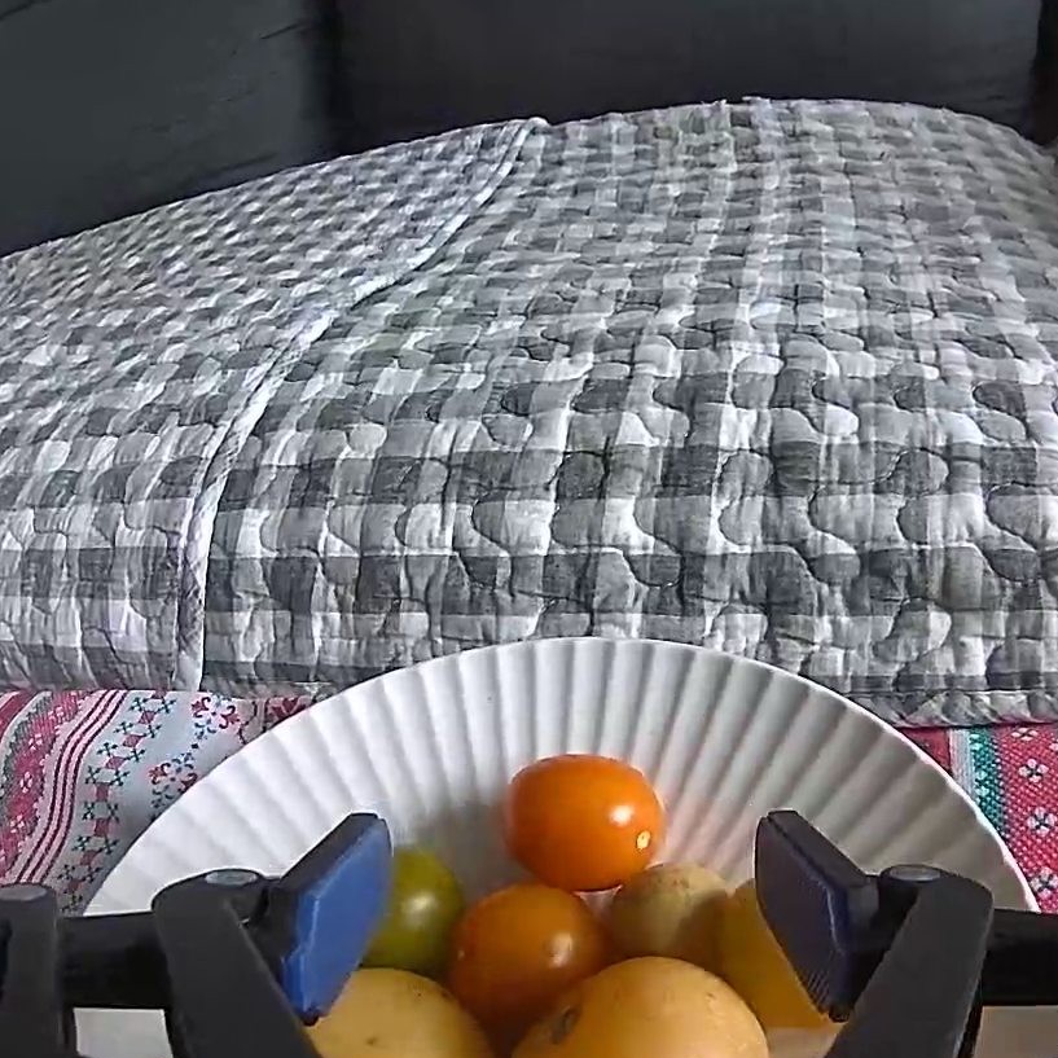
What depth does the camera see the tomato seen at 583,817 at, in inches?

7.7 inches

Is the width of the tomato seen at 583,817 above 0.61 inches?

Yep

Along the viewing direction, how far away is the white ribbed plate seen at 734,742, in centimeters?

21.4 centimeters

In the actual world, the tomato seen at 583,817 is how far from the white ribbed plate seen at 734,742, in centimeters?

4.1 centimeters

